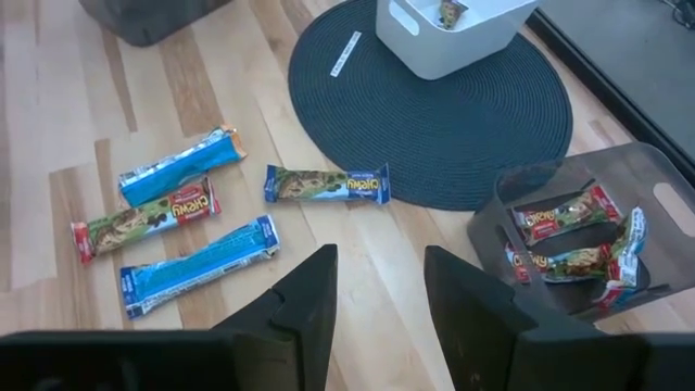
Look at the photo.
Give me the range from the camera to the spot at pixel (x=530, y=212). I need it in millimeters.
362 millimeters
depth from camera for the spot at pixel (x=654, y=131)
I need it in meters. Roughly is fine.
0.45 meters
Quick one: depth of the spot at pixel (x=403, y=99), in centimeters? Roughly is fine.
45 centimeters
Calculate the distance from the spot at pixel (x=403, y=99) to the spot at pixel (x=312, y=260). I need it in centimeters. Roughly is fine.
39 centimeters
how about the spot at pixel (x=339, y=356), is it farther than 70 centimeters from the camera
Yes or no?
no
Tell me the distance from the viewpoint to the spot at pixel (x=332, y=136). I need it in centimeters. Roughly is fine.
41 centimeters
